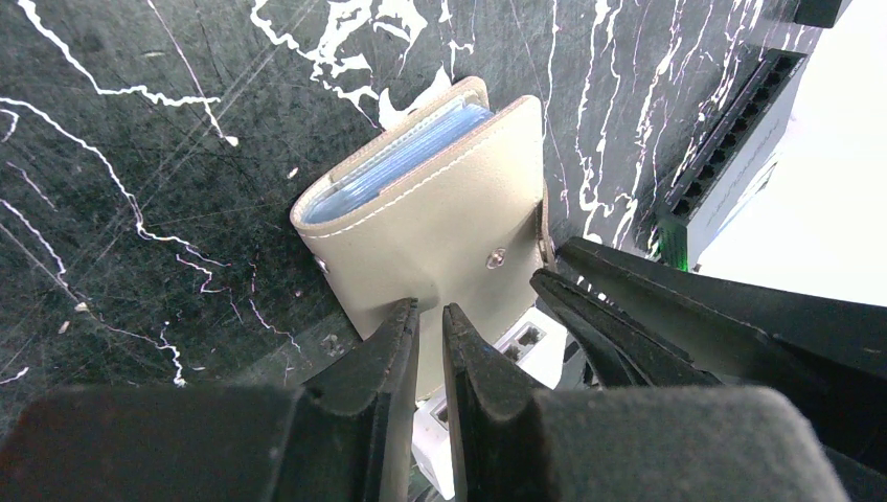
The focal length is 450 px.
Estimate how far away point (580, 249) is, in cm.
14.7
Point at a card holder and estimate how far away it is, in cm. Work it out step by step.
Position in the image: (435, 237)
Opposite edges: (343, 308), (542, 167)
Apparent span = sqrt((542 - 343)^2 + (308 - 167)^2) = 244 px
Real span: about 7.8 cm
Depth = focal length * real span / apparent span = 450 * 7.8 / 244 = 14.4 cm
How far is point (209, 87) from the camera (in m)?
0.093
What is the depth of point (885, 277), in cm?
54.2
